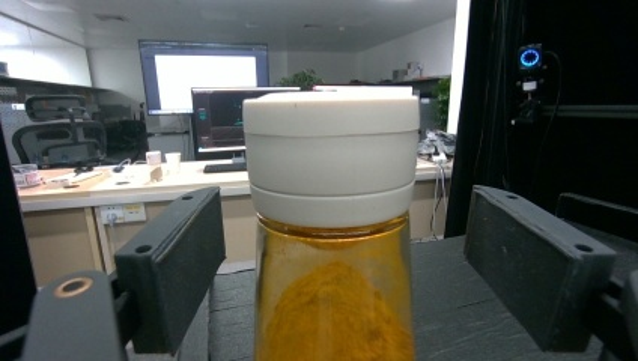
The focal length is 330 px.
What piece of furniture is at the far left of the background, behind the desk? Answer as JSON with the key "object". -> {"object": "office chair"}
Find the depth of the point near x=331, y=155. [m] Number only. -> 0.07
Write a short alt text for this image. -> A lidded jar of orange-yellow powder stands between two dark gripper jaws, with an office desk and screens behind.
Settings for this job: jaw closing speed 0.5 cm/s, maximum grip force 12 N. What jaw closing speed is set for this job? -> 0.5 cm/s
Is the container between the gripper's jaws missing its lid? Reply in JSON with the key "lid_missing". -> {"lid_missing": false}
